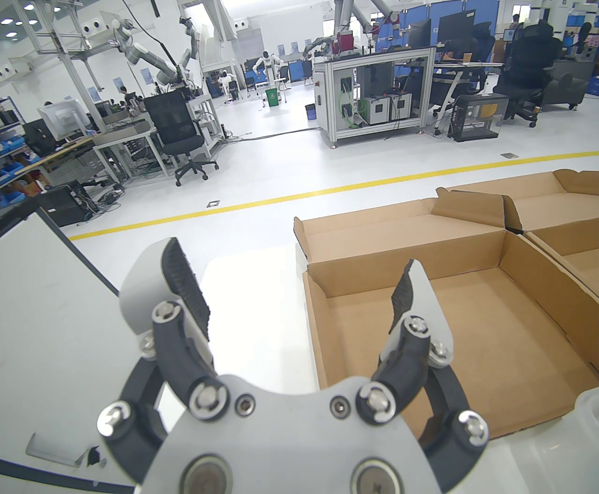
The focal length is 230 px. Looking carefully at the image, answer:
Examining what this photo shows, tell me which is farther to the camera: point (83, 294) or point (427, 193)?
point (427, 193)

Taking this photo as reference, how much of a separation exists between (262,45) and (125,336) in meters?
7.059

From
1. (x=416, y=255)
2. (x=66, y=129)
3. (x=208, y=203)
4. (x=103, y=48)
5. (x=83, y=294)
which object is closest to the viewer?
(x=416, y=255)

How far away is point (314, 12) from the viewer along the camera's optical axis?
4468 millimetres

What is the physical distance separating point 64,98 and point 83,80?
18.54 inches

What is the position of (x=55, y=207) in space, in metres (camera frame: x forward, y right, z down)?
(2.425, -2.749, -0.497)

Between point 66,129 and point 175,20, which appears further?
point 175,20

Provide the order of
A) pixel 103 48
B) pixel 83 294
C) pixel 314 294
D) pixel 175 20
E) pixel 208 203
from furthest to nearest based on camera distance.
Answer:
pixel 175 20 → pixel 103 48 → pixel 208 203 → pixel 83 294 → pixel 314 294

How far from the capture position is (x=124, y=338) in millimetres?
530

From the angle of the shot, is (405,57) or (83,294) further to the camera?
(405,57)

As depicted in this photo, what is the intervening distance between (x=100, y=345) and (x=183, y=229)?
169.0cm

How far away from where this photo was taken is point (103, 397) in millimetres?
426

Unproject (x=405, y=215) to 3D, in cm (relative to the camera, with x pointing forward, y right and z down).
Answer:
(53.6, 27.5, -8.3)

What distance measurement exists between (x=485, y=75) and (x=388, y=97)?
4.320ft

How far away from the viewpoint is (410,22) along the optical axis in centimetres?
261.7

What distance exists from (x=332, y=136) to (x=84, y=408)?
125.16 inches

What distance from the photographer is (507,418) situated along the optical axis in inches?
8.07

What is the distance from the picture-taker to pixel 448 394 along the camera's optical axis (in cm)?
7.0

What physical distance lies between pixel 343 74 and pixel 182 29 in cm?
298.6

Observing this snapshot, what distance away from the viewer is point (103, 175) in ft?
11.122

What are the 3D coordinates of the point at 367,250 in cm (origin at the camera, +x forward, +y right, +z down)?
(35.0, 11.7, 0.1)

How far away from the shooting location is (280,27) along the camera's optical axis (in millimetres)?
4832

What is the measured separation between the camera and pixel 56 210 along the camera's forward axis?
2.447 m
